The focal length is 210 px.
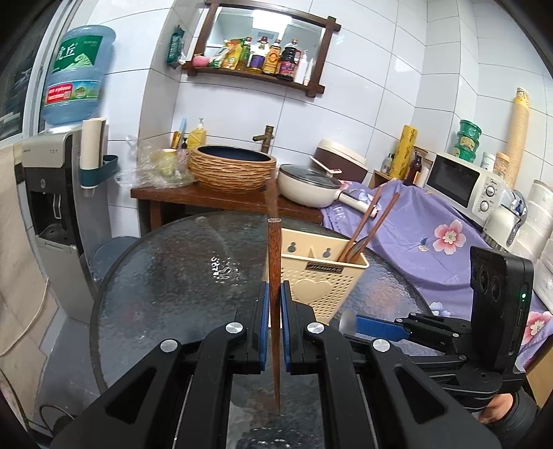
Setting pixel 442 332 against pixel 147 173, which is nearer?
pixel 442 332

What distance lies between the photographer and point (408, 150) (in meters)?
1.030

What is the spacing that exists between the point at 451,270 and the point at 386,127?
0.994 m

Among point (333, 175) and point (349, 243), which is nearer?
point (349, 243)

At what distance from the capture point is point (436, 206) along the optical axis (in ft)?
2.605

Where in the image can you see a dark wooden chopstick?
[272, 262]

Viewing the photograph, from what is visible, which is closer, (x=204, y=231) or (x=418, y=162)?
(x=204, y=231)

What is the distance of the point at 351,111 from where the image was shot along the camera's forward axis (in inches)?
42.04

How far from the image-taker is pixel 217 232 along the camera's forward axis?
56.9 cm

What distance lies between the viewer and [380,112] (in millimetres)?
1078

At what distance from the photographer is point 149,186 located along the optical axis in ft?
2.366

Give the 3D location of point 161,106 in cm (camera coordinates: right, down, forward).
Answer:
(-53.8, -59.0, 76.2)

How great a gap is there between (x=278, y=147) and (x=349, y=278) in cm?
101.7

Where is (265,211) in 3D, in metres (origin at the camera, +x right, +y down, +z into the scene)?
(-0.041, -0.078, 0.802)

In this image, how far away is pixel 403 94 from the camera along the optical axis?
1013 millimetres

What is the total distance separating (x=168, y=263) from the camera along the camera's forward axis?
1.354 feet

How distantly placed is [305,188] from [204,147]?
1.707 ft

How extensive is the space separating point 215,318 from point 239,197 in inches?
22.03
